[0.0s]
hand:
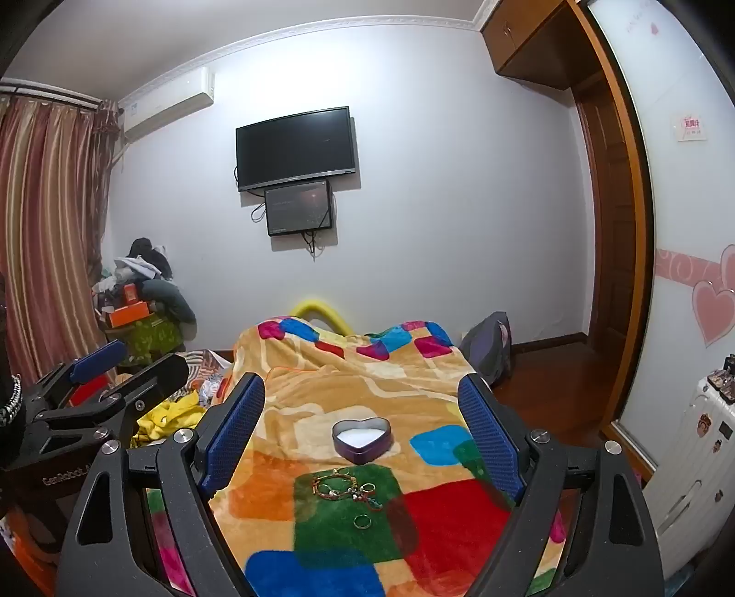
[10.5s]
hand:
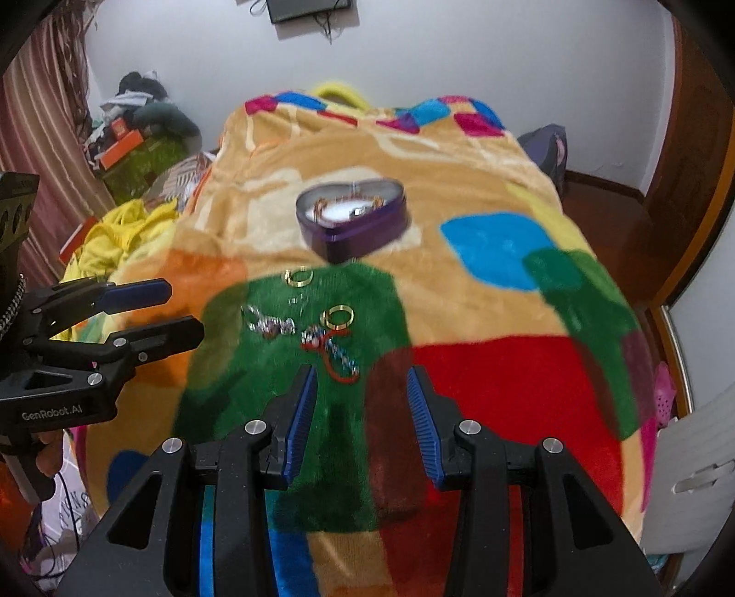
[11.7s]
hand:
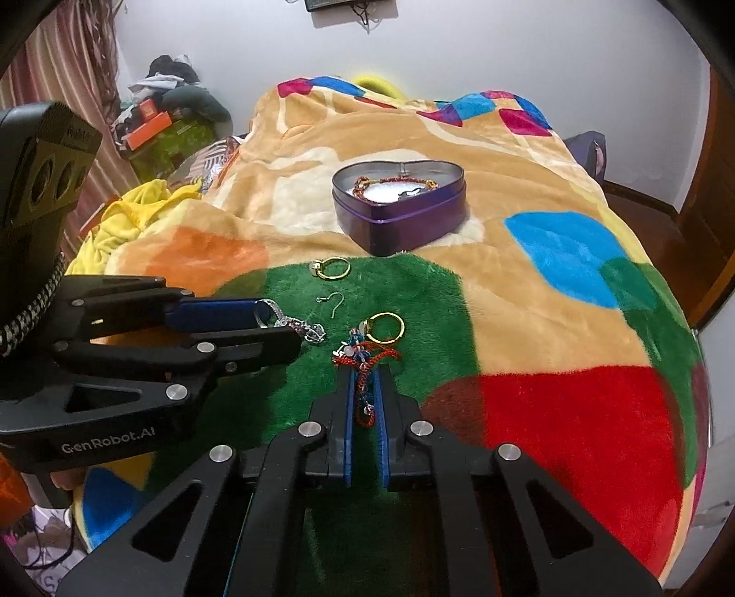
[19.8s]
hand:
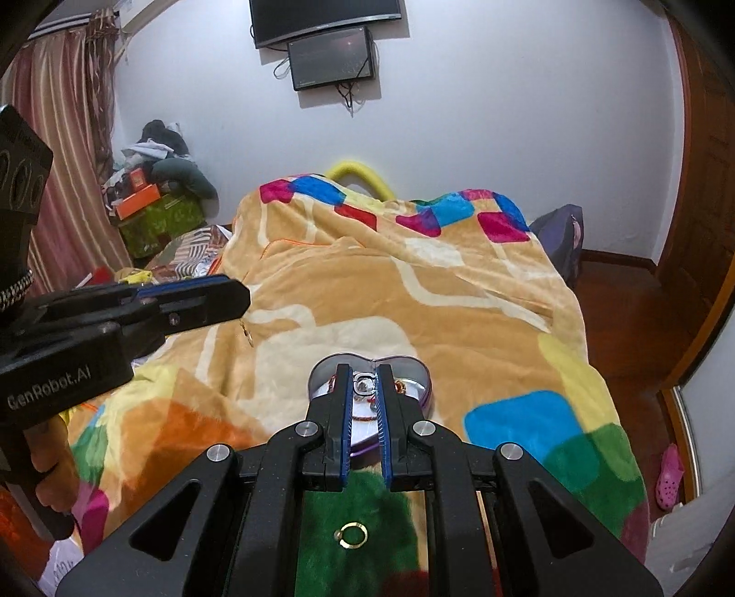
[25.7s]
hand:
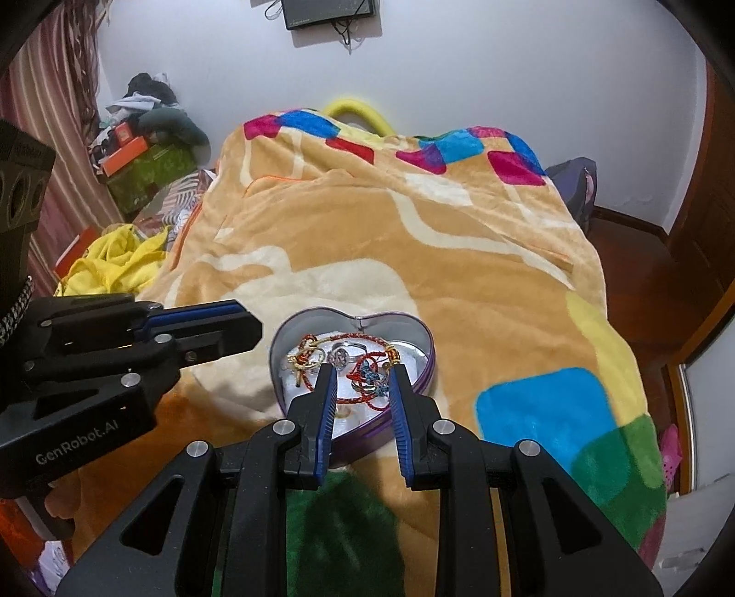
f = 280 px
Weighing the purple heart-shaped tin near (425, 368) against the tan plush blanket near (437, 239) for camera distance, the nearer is the purple heart-shaped tin.
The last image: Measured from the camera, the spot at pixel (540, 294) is 0.20 m away.
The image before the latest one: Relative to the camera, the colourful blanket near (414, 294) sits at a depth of 0.33 m.
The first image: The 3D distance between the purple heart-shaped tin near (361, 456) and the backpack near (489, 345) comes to 1.33 m.
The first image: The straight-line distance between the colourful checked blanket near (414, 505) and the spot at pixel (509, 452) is 0.30 m.
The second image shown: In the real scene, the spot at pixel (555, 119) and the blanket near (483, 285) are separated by 1.62 m, point to point.
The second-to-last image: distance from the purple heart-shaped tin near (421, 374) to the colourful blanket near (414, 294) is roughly 0.13 m
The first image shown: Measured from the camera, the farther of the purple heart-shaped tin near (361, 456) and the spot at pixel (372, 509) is the purple heart-shaped tin near (361, 456).
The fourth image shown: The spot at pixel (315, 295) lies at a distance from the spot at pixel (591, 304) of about 1.40 m.
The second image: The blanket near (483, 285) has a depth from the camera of 0.18 m.
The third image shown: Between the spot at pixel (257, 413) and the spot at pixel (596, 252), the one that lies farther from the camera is the spot at pixel (596, 252).
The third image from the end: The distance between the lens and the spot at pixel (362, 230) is 0.17 m.
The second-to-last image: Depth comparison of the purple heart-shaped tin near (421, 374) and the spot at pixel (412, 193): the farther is the spot at pixel (412, 193).
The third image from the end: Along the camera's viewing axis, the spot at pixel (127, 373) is 0.07 m out.
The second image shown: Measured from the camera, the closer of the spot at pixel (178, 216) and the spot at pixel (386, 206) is the spot at pixel (386, 206).
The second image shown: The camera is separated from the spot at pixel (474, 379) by 0.14 m.
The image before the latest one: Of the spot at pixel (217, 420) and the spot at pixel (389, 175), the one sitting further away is the spot at pixel (389, 175).
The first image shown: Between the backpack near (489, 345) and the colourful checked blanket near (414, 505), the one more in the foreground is the colourful checked blanket.
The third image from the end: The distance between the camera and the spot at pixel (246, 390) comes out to 0.12 m.
